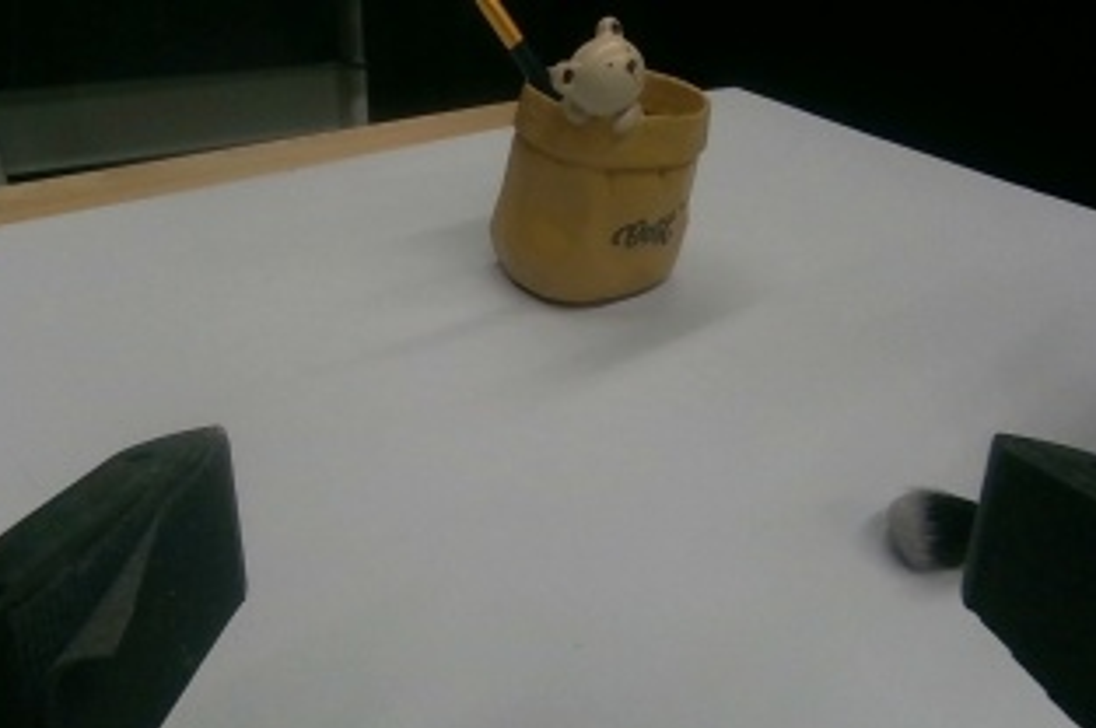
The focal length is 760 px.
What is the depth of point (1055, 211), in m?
0.457
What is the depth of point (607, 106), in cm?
26.3
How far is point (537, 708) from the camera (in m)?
0.175
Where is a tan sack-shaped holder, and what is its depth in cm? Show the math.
Position in the image: (600, 187)
Endpoints: (508, 168), (687, 205)
Apparent size = sqrt((687 - 508)^2 + (205 - 168)^2) = 183 px
Real size ≈ 7.4 cm
Depth = focal length * real size / apparent size = 760 * 7.4 / 183 = 30.7 cm
